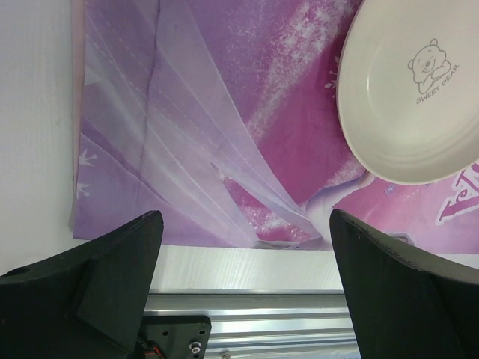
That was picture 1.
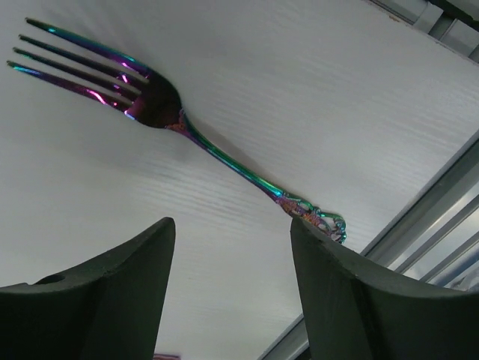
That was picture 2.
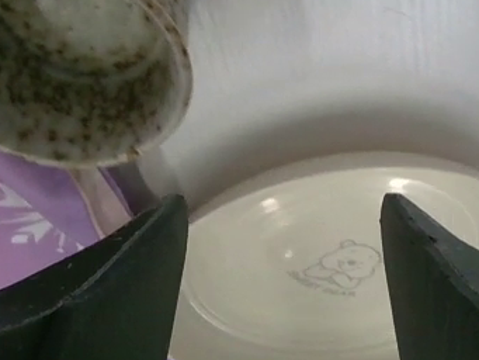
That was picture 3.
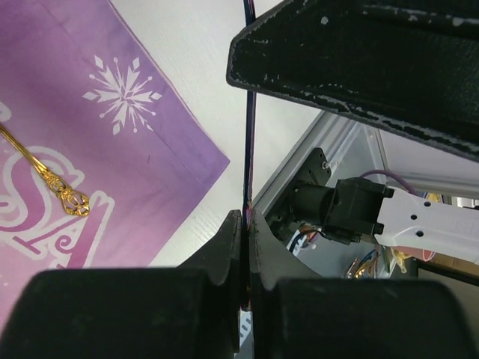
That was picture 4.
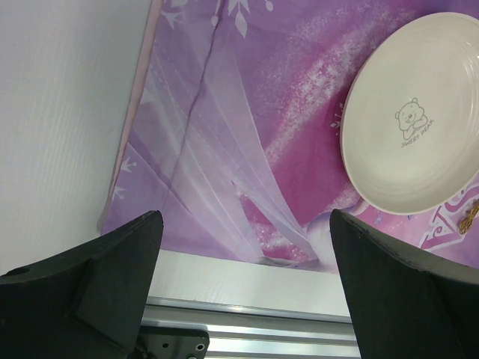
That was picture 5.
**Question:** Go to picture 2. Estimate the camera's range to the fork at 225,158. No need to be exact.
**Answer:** roughly 16 cm

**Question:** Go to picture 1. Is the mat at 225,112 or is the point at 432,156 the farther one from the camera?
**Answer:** the point at 432,156

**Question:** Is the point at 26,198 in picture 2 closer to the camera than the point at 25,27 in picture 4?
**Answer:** yes

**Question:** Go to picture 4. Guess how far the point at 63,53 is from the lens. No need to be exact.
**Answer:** roughly 23 cm

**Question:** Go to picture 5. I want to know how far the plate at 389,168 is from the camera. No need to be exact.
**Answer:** roughly 32 cm

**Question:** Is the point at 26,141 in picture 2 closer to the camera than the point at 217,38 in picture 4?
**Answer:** yes

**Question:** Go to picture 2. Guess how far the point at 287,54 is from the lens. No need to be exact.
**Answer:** roughly 14 cm

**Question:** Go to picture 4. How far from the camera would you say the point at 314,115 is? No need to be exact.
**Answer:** roughly 50 cm

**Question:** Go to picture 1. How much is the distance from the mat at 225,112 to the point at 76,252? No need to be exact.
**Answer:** roughly 16 cm

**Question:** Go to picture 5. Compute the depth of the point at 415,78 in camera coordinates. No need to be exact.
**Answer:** roughly 29 cm

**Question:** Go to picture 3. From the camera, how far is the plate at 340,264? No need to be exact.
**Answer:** roughly 29 cm

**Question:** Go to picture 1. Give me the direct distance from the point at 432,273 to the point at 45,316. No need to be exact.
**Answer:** roughly 9 cm

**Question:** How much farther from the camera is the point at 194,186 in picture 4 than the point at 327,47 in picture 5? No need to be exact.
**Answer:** 8 cm

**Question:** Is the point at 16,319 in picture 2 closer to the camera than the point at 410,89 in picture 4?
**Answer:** yes

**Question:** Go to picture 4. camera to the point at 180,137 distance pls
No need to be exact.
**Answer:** roughly 32 cm

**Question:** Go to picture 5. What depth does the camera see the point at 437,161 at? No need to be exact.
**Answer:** roughly 34 cm

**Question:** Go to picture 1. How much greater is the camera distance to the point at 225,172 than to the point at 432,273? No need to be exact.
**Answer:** roughly 18 cm

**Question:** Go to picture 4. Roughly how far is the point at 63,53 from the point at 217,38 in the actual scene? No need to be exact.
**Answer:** roughly 17 cm

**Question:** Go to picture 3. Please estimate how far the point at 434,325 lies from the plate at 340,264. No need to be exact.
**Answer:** roughly 20 cm

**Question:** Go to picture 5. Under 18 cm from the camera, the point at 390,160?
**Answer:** no

